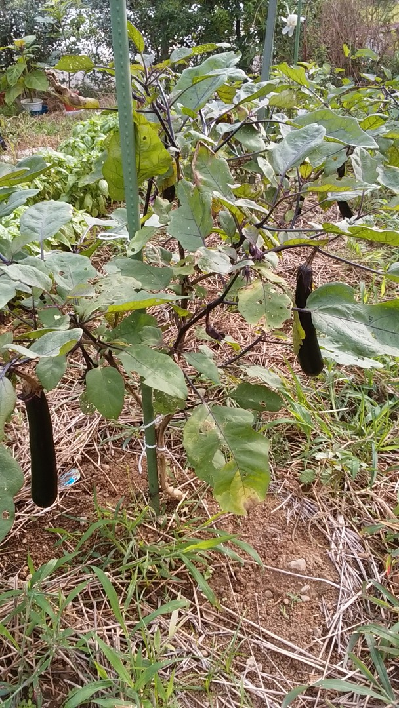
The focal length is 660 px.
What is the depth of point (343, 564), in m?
1.37
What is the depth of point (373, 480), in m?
1.54
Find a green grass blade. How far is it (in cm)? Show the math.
Location: (111, 595)
Opposite edges: (96, 566), (126, 633)
Size in the image = √((126 − 96)² + (633 − 566)²) = 73 px
Actual size ≈ 13.0 cm
Depth = focal length × actual size / size in the image = 660 × 13.0 / 73 = 117.5 cm
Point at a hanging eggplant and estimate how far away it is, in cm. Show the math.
Location: (41, 448)
Opposite edges: (35, 384), (45, 507)
Size in the image = √((45 − 35)² + (507 − 384)²) = 123 px
Actual size ≈ 18.9 cm
Depth = focal length × actual size / size in the image = 660 × 18.9 / 123 = 101.4 cm
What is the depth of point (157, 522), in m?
1.41
